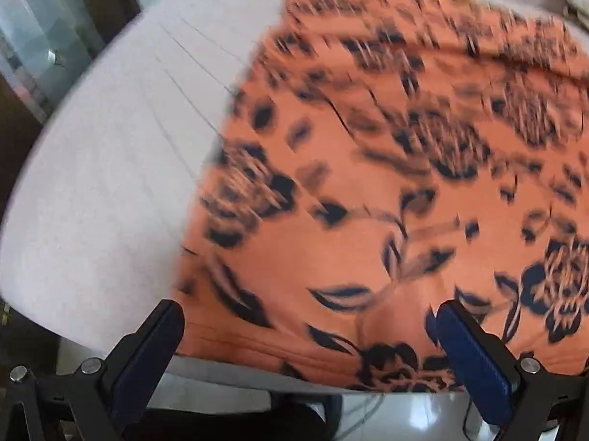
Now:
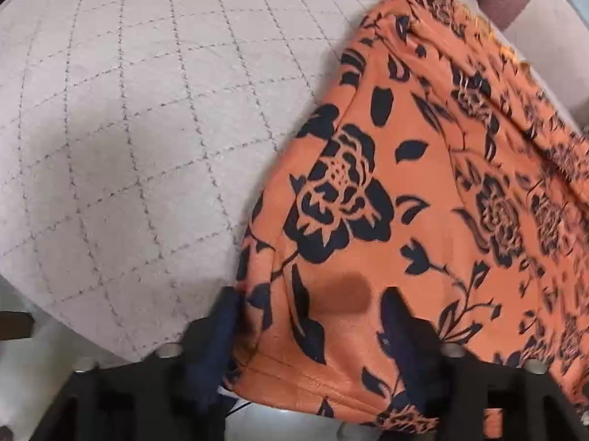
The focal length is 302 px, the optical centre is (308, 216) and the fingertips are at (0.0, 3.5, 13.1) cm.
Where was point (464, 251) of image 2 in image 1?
[382, 187]
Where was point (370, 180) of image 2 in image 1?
[265, 172]
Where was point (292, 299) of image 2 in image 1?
[223, 281]
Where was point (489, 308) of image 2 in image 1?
[457, 230]
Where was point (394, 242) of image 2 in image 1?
[301, 209]
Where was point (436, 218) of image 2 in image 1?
[341, 174]
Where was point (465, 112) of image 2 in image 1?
[372, 70]
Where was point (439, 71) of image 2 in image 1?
[332, 53]
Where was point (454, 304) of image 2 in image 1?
[390, 240]
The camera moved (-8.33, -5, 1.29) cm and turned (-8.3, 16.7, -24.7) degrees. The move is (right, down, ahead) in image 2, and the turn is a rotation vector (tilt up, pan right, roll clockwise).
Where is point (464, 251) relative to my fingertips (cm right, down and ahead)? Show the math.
In image 1: (382, 187)
Lens distortion: too large to triangulate
Depth by eye ≈ 15.5 cm
Right of the camera ≈ 8.9 cm
Down from the camera ≈ 2.0 cm
From the fingertips = (right, down, depth) - fingertips = (8.9, 2.0, 15.5) - (0.0, 3.5, 13.1) = (8.9, -1.5, 2.4) cm
If I closed now, would that point be between the fingertips? no
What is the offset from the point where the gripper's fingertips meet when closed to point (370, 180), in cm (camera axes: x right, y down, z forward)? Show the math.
In image 1: (265, 172)
Lens distortion: small
Corrected for the turn = (265, 172) rotated by (8.3, -16.7, 24.7) degrees = (204, 86)
Shift in x = 204 - 370 = -166 px
Pixels from centre = 204 - 308 = -104 px
Depth = (focal length * move right - pixels from centre * move ahead) / shift = (302 * (-8.33) - (-104) * 1.29) / (-166) = (-2515.66 - (-134.16)) / (-166) = -2381.5 / (-166) = 14.3 cm
Right of the camera = (x - centre x) * depth / focal length = (370 - 308) * 14.3 / 302 = 2.9 cm
Down from the camera = (y - centre y) * depth / focal length = (180 - 216) * 14.3 / 302 = -1.7 cm
From the fingertips = (right, down, depth) - fingertips = (2.9, -1.7, 14.3) - (0.0, 3.5, 13.1) = (2.9, -5.2, 1.2) cm
If I closed now, would that point be between the fingertips? no
